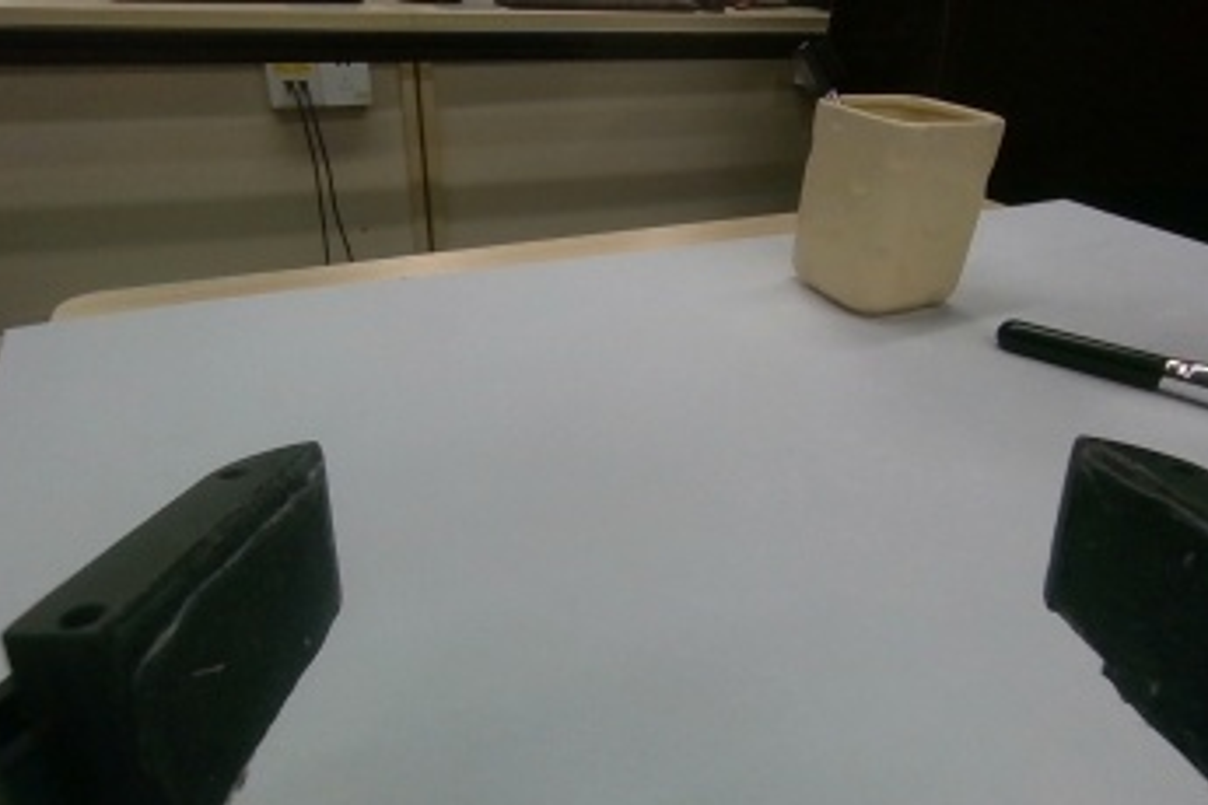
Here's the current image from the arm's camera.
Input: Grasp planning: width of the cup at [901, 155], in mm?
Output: About 97 mm
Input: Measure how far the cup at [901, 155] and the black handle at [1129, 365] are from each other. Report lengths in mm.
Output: About 156 mm
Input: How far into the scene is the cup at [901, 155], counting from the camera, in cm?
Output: About 39 cm
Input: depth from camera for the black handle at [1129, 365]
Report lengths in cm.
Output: About 38 cm
